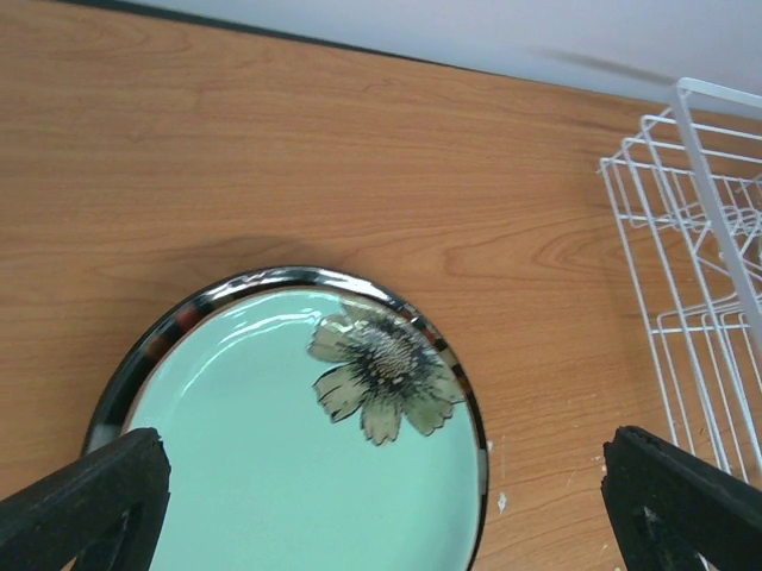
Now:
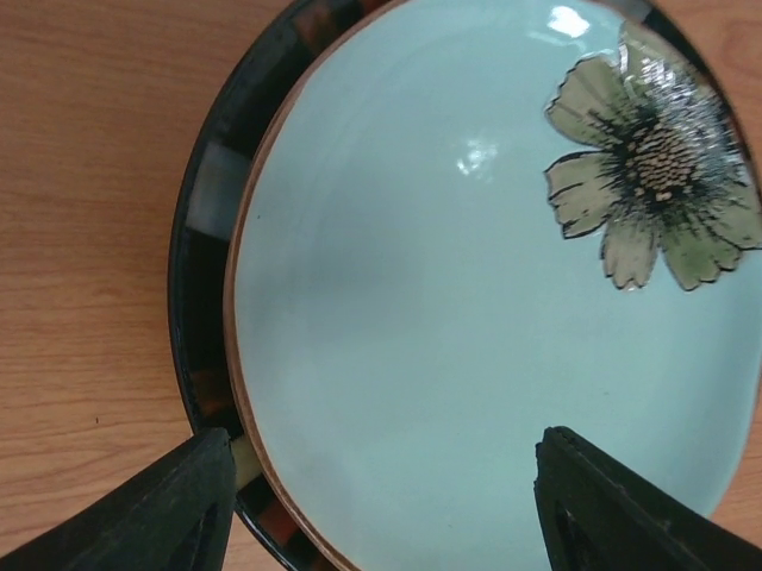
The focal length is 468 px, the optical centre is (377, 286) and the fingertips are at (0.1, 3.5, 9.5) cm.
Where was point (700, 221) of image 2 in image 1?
[424, 391]
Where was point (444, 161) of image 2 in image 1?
[243, 394]
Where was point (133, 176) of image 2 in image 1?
[54, 439]
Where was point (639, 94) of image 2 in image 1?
[364, 327]
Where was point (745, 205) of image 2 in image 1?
[445, 377]
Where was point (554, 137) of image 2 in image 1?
[316, 364]
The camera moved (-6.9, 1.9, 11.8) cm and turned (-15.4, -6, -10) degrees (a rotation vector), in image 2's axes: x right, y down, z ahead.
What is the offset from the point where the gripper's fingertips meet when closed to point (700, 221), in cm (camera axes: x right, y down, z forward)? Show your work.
Same point in image 1: (424, 391)
Lens distortion: small
Corrected for the turn = (424, 391) rotated by (15.4, 6, 10) degrees = (464, 275)
Parallax in x = 464 - 700 = -236 px
Pixels from centre = 464 - 377 = 87 px
Depth = (focal length × move right - pixels from centre × move ahead) / parallax = (468 × (-6.9) - 87 × 11.8) / (-236) = (-3229.2 - 1026.6) / (-236) = -4255.8 / (-236) = 18.0 cm
Right of the camera ≈ 12.6 cm
Down from the camera ≈ -2.6 cm
Offset = (right, down, depth) - fingertips = (12.6, -2.6, 18.0) - (0.1, 3.5, 9.5) = (12.5, -6.1, 8.5) cm
If I closed now, would that point be between the fingertips? no
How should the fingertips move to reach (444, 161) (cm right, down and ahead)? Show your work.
Same point in image 1: (243, 394)
Lens distortion: small
Corrected for the turn = (243, 394) rotated by (15.4, 6, 10) degrees = (292, 246)
Parallax in x = 292 - 444 = -152 px
Pixels from centre = 292 - 377 = -85 px
Depth = (focal length × move right - pixels from centre × move ahead) / parallax = (468 × (-6.9) - (-85) × 11.8) / (-152) = (-3229.2 - (-1003)) / (-152) = -2226.2 / (-152) = 14.6 cm
Right of the camera = (x - centre x) × depth / focal length = (444 - 377) × 14.6 / 468 = 2.1 cm
Down from the camera = (y - centre y) × depth / focal length = (161 - 286) × 14.6 / 468 = -3.9 cm
Offset = (right, down, depth) - fingertips = (2.1, -3.9, 14.6) - (0.1, 3.5, 9.5) = (2.0, -7.4, 5.1) cm
If I closed now, would that point be between the fingertips? no
